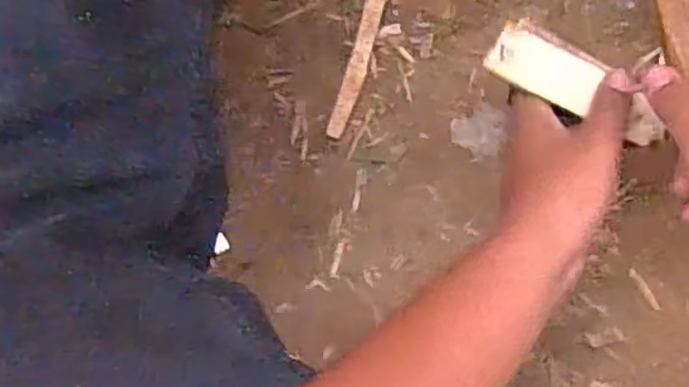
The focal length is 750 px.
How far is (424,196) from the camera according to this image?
59.3cm

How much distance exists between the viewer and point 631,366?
573 mm

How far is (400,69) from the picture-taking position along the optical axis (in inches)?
23.44

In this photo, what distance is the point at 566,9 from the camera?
572mm

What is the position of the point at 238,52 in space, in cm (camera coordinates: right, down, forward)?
(-8.2, -11.2, 60.4)

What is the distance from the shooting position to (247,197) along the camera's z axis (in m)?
0.611

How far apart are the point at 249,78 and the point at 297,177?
88 millimetres

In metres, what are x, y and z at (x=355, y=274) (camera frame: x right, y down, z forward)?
(0.010, 0.066, 0.603)

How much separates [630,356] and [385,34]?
1.050 feet

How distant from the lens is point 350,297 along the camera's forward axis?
604 mm

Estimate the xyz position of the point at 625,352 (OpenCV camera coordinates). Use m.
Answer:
(0.222, 0.126, 0.572)

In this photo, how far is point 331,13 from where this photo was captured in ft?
1.993

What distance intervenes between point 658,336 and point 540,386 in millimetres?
100

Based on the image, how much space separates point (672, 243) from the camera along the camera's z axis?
0.557 metres

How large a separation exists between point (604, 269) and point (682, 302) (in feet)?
0.208

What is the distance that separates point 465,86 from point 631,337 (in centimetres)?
23.7

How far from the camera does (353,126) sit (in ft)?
1.965

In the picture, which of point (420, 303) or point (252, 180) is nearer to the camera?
point (420, 303)

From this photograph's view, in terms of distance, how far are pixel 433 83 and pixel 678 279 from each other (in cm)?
24.4
